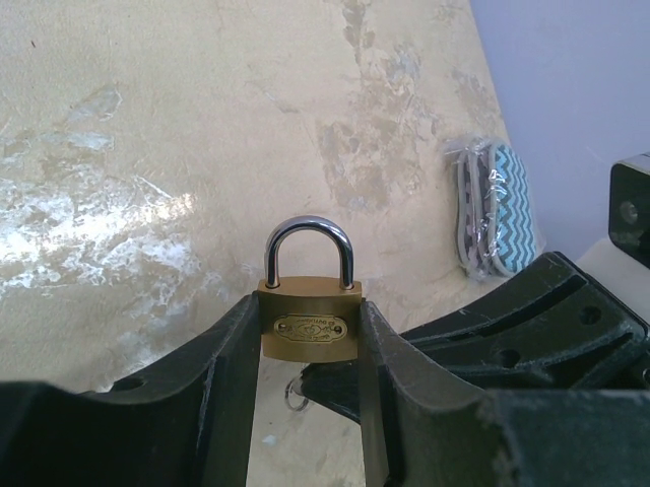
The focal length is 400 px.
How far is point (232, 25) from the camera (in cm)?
27.6
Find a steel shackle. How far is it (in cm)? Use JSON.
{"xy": [297, 223], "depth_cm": 13.1}
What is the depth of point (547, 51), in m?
0.559
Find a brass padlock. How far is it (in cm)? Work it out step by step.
Pixel: (308, 311)
Opposite edges: (258, 289), (361, 289)
Apparent span = 361 - 258 = 103 px
Real span ~ 3.6 cm
Depth = focal length * real span / apparent span = 400 * 3.6 / 103 = 14.0 cm
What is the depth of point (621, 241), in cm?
16.6
